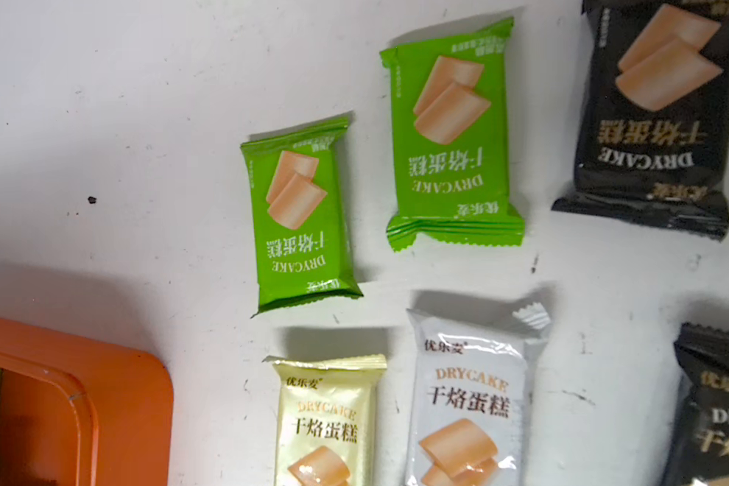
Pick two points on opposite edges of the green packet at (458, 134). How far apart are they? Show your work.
Physical span: about 4.3 cm
Edge pixels: (393, 138), (507, 132)
Span in the image = sqrt((507 - 393)^2 + (138 - 132)^2) = 114 px
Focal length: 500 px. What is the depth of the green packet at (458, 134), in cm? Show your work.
Depth = focal length * physical span / span in the image = 500 * 4.3 / 114 = 18.9 cm
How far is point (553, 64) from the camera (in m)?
0.19
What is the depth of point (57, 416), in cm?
29.6
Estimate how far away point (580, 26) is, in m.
0.19
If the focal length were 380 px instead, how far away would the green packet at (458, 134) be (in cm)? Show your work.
Depth = focal length * physical span / span in the image = 380 * 4.3 / 114 = 14.3 cm
